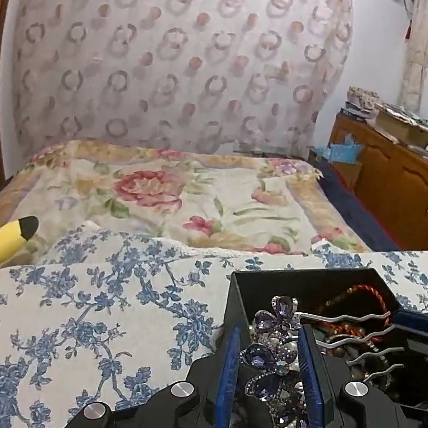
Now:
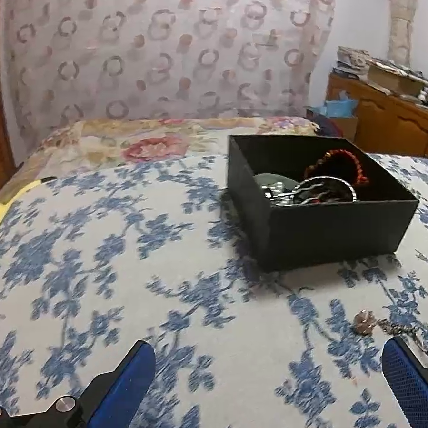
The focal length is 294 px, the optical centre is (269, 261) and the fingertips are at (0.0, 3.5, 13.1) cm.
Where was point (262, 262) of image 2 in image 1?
out of view
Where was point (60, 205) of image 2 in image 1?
[23, 316]
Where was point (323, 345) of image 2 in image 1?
out of view
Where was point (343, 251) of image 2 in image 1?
out of view
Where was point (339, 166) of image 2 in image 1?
[361, 302]
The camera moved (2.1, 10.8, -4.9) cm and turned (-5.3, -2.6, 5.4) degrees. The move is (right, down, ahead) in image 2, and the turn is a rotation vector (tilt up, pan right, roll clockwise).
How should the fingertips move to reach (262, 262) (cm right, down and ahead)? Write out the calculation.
Match in image 1: out of view, so can't triangulate
Depth ≈ 20.6 cm
Right of the camera = (x - centre x) × depth / focal length = (262 - 269) × 20.6 / 294 = -0.5 cm
Down from the camera = (y - centre y) × depth / focal length = (262 - 261) × 20.6 / 294 = 0.1 cm
Offset = (right, down, depth) - fingertips = (-0.5, 0.1, 20.6) - (0.0, 3.5, 13.1) = (-0.5, -3.4, 7.5) cm
If I closed now, would that point be between the fingertips? no
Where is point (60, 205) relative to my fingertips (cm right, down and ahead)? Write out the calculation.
Match in image 1: (23, 316)
Lens distortion: too large to triangulate
Depth ≈ 24.3 cm
Right of the camera ≈ -21.6 cm
Down from the camera ≈ -5.7 cm
Offset = (right, down, depth) - fingertips = (-21.6, -5.7, 24.3) - (0.0, 3.5, 13.1) = (-21.6, -9.2, 11.2) cm
If I closed now, would that point be between the fingertips? no
